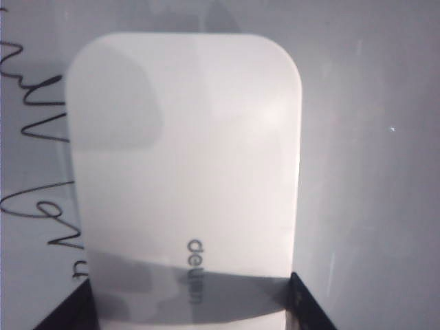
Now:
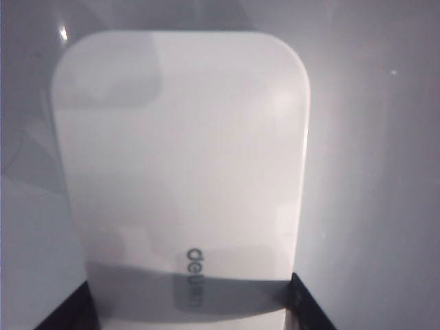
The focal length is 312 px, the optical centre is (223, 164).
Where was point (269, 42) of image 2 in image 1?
moved
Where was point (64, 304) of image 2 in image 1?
on the gripper
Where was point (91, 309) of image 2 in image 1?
on the gripper
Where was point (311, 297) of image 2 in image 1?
on the gripper
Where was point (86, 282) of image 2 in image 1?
on the gripper
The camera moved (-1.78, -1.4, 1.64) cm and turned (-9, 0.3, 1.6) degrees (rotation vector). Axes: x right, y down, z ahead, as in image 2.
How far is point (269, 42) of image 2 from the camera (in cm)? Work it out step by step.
Same point in image 1: it moved, so can't triangulate
Depth by eye ≈ 7.4 cm
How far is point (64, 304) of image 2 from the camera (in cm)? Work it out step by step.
Same point in image 1: it moves with the camera, so can't triangulate
Depth by eye ≈ 8.0 cm
